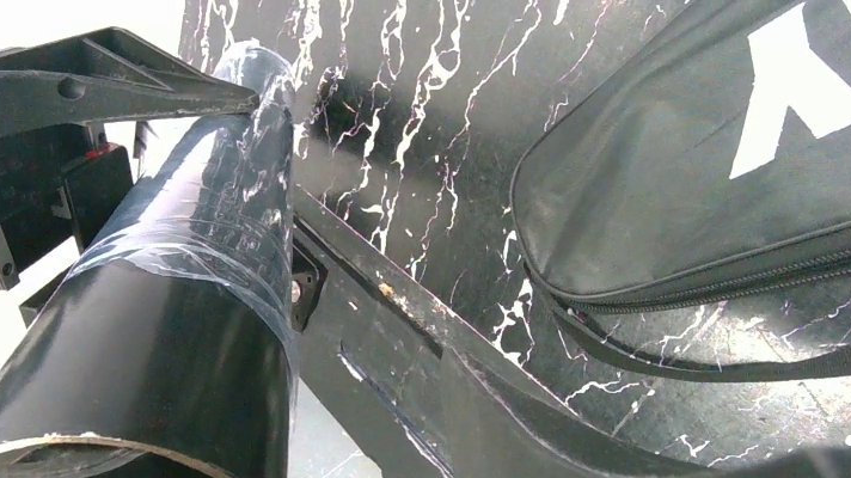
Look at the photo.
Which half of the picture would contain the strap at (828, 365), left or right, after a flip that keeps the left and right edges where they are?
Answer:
right
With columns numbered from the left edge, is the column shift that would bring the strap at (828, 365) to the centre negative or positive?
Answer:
negative
